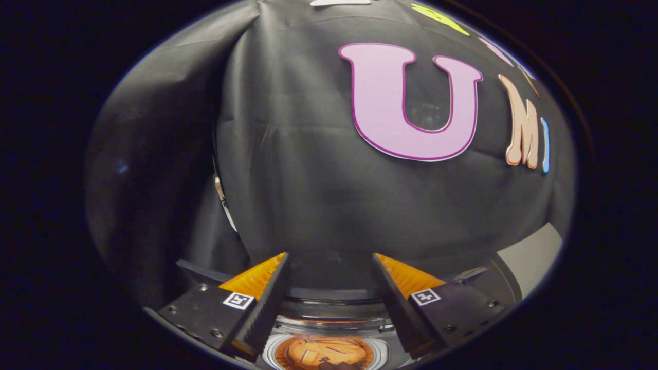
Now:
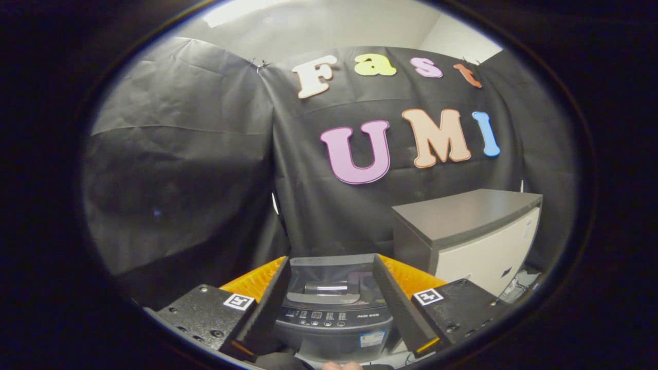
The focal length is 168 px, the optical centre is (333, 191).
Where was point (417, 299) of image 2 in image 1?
on the gripper
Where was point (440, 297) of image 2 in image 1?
on the gripper
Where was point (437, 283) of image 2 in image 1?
on the gripper
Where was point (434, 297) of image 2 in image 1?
on the gripper
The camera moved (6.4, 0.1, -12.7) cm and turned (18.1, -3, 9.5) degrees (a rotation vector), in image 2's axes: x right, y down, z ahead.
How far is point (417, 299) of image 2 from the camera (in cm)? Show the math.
Same point in image 1: it moves with the camera, so can't triangulate
Depth ≈ 6.5 cm
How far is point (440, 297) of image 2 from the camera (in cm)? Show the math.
Same point in image 1: it moves with the camera, so can't triangulate
Depth ≈ 5.9 cm
